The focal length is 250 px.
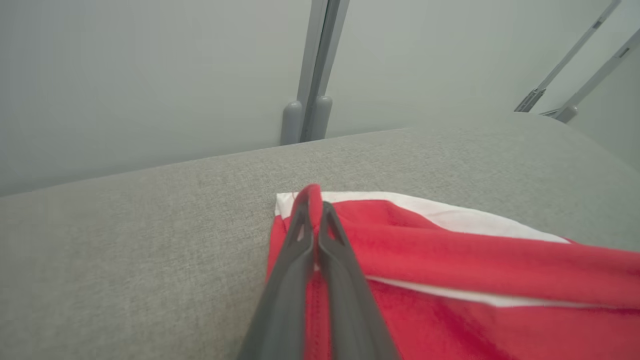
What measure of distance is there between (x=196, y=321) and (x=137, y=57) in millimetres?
356

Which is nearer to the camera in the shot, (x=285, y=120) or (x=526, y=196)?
(x=526, y=196)

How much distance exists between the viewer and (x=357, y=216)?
158 millimetres

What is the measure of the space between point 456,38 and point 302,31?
0.39 metres

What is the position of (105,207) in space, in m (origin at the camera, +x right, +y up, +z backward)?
(-0.126, -0.010, -0.140)

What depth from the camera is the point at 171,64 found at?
33.3 centimetres

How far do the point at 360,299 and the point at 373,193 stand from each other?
0.12 metres

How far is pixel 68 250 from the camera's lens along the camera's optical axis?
119mm

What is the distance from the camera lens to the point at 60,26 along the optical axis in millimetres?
248

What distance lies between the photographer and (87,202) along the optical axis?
0.14 m

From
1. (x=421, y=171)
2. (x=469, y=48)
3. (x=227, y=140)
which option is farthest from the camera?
(x=469, y=48)

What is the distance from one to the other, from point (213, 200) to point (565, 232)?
278 mm

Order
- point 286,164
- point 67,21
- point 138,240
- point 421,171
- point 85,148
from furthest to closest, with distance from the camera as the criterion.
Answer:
point 85,148
point 67,21
point 421,171
point 286,164
point 138,240

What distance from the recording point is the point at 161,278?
11.8 cm

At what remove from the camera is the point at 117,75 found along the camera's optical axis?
311 millimetres

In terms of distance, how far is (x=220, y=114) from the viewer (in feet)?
1.40

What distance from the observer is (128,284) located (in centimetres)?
11.3

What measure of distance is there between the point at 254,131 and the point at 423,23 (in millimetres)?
403

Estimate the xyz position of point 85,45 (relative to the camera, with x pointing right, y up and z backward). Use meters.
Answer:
(-0.276, 0.172, -0.273)

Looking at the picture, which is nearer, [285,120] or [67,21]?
[67,21]

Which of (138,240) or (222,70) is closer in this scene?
(138,240)

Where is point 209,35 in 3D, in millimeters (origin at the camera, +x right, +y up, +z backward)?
(-151, 212, -328)

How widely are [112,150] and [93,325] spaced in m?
0.39
